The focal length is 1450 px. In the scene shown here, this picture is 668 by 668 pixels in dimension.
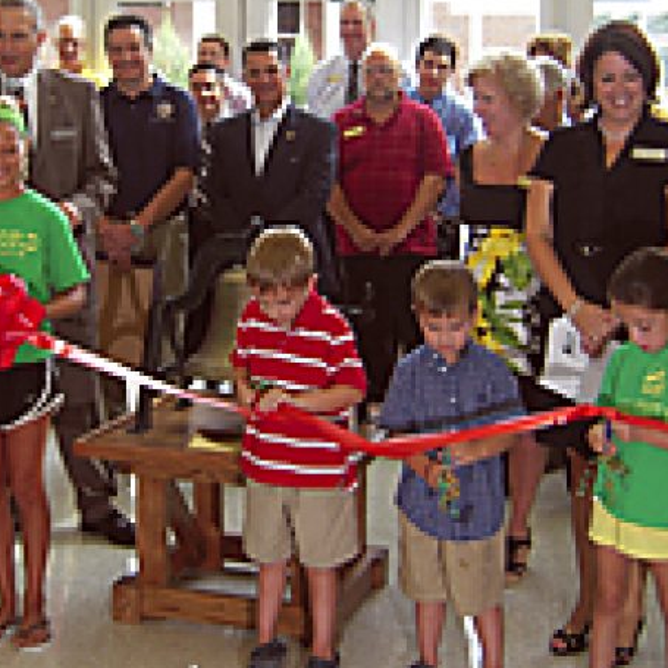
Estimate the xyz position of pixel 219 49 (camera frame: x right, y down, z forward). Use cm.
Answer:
(-61, -153, 770)

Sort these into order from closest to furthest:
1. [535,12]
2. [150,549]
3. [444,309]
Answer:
[444,309] → [150,549] → [535,12]

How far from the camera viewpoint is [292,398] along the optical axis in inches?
140

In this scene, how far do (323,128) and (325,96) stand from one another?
65.6 inches

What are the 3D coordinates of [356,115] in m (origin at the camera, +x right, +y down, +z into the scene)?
(0.09, -0.88, 5.81)

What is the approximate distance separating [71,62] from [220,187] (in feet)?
6.30

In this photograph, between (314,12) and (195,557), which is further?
(314,12)

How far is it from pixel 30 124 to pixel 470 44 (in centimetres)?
527

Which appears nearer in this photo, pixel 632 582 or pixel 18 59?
pixel 632 582

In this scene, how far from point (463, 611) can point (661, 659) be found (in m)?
0.72

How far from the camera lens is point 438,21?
31.1 feet

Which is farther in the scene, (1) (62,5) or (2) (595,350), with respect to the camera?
(1) (62,5)

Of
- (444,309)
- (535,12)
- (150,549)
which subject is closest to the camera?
(444,309)

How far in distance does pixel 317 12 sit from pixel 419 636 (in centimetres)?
668

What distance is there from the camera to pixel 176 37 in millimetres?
10057

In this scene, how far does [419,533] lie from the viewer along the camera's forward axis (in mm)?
3534

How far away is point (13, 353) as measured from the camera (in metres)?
3.65

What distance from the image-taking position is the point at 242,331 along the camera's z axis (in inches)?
144

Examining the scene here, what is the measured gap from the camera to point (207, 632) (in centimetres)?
406

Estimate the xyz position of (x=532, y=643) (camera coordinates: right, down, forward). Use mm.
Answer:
(534, 840, 4018)

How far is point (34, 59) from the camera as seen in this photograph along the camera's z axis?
4564 mm

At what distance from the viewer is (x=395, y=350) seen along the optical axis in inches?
240

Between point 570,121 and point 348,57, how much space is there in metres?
1.10
